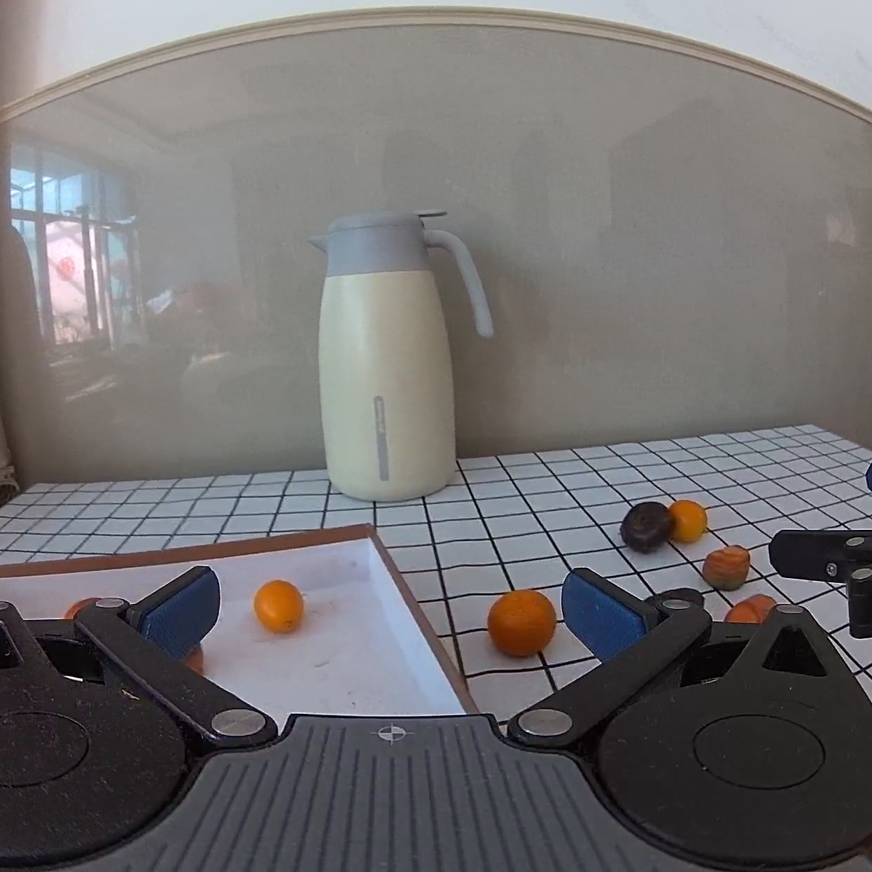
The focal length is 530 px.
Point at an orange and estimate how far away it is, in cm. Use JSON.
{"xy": [523, 617], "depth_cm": 27.1}
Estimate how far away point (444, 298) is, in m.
0.587
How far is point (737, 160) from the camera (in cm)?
53.6
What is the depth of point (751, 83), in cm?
49.6
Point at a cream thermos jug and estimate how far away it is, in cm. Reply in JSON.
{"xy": [386, 393], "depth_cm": 47.4}
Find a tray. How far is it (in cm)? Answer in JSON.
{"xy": [363, 652], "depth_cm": 29.1}
